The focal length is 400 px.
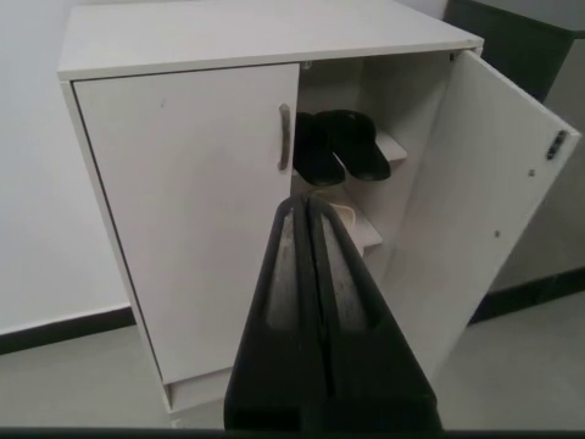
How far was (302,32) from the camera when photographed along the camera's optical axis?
528mm

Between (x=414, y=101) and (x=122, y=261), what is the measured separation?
54.2cm

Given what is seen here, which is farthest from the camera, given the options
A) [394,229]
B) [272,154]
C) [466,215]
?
[394,229]

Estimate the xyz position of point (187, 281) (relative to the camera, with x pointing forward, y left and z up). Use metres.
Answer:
(0.640, 0.172, -0.099)

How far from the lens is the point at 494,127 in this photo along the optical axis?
566mm

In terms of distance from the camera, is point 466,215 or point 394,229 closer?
point 466,215

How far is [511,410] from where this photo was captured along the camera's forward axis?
108.3 centimetres

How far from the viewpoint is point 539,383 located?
1.15 meters

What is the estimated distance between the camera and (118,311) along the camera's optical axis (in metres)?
1.02

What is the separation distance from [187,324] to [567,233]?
0.96 m

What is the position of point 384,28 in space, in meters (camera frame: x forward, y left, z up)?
(0.555, -0.124, 0.260)

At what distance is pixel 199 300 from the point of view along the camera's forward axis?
26.91 inches

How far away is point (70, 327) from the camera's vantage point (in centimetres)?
99.8

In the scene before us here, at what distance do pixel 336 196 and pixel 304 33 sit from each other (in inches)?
19.05

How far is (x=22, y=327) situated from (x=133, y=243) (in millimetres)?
648

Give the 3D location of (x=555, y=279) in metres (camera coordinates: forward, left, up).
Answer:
(1.283, -0.816, -0.188)

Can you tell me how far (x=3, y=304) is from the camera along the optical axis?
0.90m

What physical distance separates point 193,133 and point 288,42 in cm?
16.2

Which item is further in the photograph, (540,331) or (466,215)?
(540,331)

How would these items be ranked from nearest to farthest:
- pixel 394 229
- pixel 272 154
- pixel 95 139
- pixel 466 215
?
1. pixel 95 139
2. pixel 272 154
3. pixel 466 215
4. pixel 394 229

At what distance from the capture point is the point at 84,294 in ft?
3.15

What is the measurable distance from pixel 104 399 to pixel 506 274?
1058mm

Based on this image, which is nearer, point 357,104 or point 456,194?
point 456,194
